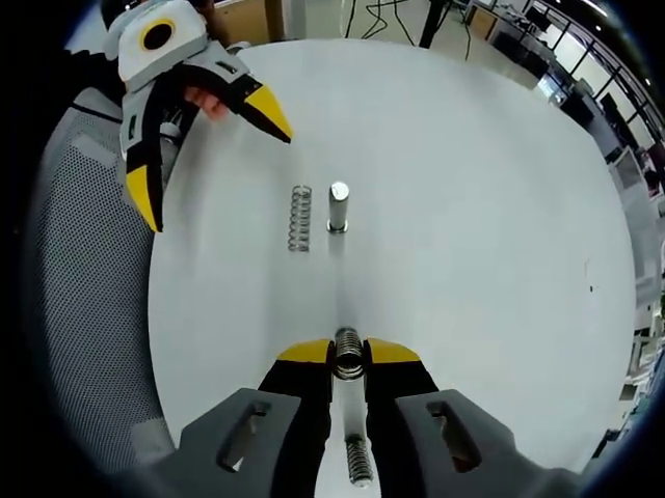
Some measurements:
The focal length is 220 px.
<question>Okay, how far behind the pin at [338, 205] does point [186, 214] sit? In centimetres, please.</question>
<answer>4.8 centimetres.</answer>
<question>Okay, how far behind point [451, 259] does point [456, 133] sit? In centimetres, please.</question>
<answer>4.3 centimetres.</answer>
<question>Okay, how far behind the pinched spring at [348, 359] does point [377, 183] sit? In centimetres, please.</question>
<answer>7.8 centimetres.</answer>
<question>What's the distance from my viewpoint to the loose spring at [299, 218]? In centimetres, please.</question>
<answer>17.3 centimetres.</answer>
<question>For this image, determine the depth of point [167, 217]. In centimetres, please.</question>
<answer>17.3 centimetres.</answer>
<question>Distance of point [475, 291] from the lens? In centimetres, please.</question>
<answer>16.0 centimetres.</answer>
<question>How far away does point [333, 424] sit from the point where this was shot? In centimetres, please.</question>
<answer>12.7 centimetres.</answer>
